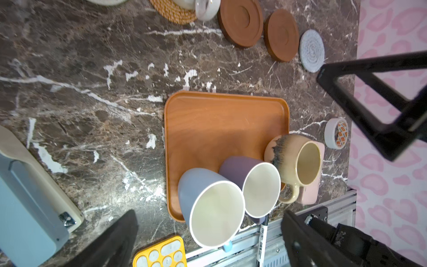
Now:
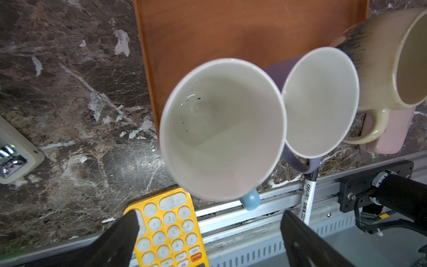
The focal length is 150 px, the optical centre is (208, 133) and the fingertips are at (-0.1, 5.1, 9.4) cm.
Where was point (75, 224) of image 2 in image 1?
out of view
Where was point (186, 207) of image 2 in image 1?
[179, 251]
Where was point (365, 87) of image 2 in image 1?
[285, 173]
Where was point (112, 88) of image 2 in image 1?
[140, 168]
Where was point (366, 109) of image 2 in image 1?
[288, 183]
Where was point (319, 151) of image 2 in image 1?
[263, 214]
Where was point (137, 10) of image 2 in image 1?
[166, 124]
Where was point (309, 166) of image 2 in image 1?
[259, 220]
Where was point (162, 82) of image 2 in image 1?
[173, 164]
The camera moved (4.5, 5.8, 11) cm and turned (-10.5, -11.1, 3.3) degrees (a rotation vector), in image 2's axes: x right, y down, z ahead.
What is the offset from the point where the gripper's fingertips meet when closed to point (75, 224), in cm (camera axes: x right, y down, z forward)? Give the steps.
In image 1: out of view, so can't triangulate
Depth by eye ≈ 18.1 cm
Right of the camera ≈ -16.1 cm
Down from the camera ≈ 10.4 cm
From the fingertips = (right, down, depth) - fingertips = (-16.1, 10.4, 18.1) - (-0.1, 5.1, 9.4) = (-16.0, 5.3, 8.7) cm
Between the fingers? no
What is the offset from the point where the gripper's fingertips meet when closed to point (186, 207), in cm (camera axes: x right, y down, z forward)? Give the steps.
In image 1: (179, 251)
Lens distortion: small
Without the rotation = (179, 251) rotated by (10.5, 11.1, -3.3) degrees = (215, 211)
Shift in x = 215 - 186 = 29 px
Pixels from centre = 215 - 208 = 7 px
Depth = (focal length · move right - pixels from centre · move ahead) / shift = (150 · 4.5 - 7 · 11) / 29 = (675 - 77) / 29 = 598 / 29 = 20.6 cm
Right of the camera ≈ -3.0 cm
Down from the camera ≈ 9.5 cm
From the fingertips = (right, down, depth) - fingertips = (-3.0, 9.5, 20.6) - (-0.1, 5.1, 9.4) = (-2.9, 4.4, 11.2) cm
Between the fingers? no
